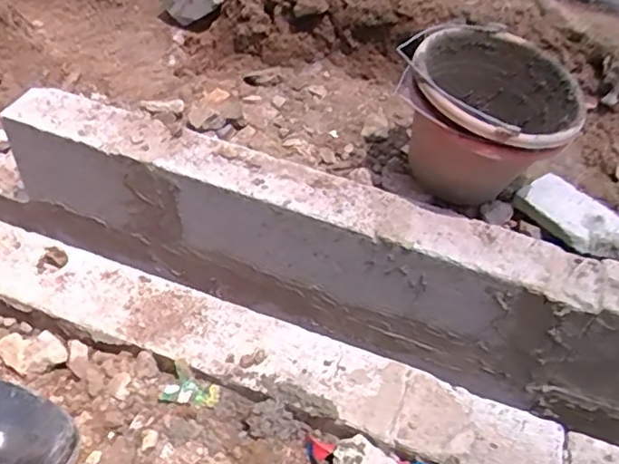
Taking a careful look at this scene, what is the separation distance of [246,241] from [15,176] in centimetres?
50.9

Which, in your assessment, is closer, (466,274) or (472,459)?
(472,459)

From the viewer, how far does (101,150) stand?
3.094 ft

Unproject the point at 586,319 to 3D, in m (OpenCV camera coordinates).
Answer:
(0.384, 0.121, 0.855)

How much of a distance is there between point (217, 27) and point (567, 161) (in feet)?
3.100

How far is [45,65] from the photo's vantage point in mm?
1377

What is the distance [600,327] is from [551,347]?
0.279 feet

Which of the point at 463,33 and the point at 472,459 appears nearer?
the point at 472,459

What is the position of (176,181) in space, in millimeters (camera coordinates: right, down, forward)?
(-203, -77, 939)

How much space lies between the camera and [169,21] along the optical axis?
5.492 feet

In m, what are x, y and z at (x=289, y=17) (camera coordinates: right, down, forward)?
(-0.049, -0.526, 1.516)

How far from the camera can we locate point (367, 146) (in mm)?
1058

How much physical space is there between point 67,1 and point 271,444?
142.4 centimetres

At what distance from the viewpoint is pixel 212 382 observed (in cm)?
69.2

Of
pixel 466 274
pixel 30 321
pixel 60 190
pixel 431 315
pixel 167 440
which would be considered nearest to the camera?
pixel 167 440

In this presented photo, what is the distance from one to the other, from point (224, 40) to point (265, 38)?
11.9cm

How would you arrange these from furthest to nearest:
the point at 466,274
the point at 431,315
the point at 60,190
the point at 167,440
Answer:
the point at 60,190 → the point at 431,315 → the point at 466,274 → the point at 167,440

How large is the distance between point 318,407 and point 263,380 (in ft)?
0.224

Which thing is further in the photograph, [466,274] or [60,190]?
[60,190]

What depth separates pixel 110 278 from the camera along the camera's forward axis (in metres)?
0.761

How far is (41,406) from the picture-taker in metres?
0.636

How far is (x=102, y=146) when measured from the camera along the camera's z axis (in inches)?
37.13

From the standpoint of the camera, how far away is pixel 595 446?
679mm
